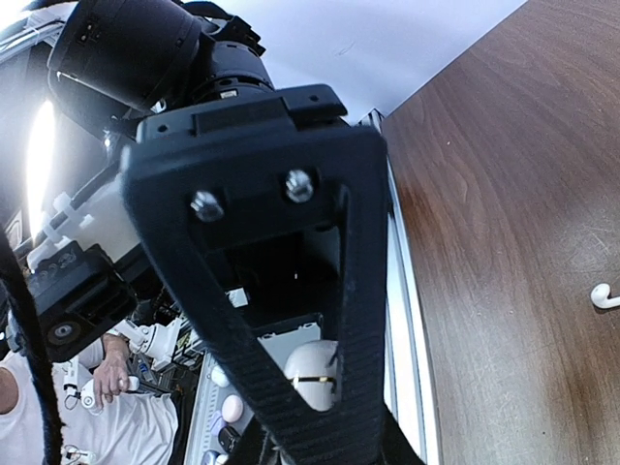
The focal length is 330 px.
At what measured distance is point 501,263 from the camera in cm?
27.8

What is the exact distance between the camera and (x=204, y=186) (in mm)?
63

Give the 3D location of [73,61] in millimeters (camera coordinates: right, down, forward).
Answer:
(-102, -71, 99)

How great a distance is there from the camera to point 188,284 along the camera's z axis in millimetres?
58

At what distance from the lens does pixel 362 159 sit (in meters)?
0.069

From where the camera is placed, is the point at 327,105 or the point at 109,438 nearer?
the point at 327,105

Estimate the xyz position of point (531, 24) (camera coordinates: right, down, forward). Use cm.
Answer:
(35.2, -33.4, 38.0)

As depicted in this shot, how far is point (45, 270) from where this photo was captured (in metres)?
0.088

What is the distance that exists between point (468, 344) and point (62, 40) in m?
0.348

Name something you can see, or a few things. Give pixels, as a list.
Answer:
- case (311, 367)

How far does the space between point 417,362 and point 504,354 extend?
93 millimetres

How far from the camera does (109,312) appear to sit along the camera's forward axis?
0.110m

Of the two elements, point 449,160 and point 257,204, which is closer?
point 257,204

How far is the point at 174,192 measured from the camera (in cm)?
6.0

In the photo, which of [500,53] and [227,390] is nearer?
[500,53]

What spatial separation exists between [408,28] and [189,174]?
0.636m

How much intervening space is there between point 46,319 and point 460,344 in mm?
304

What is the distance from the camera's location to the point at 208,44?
15.5cm
